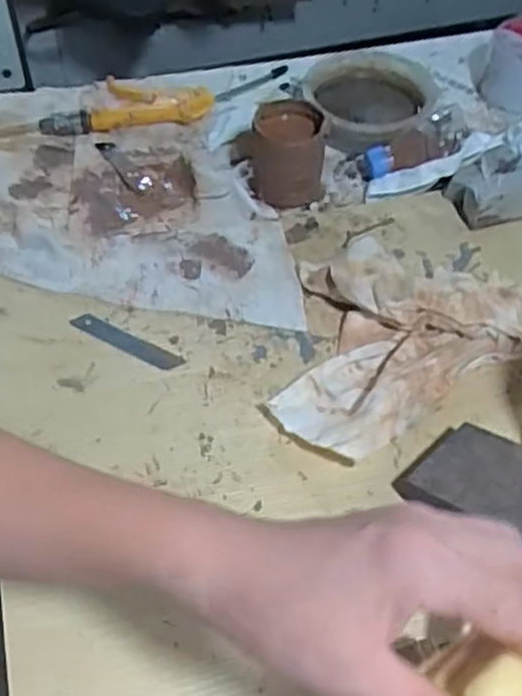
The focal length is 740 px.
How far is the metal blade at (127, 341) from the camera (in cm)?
58.7
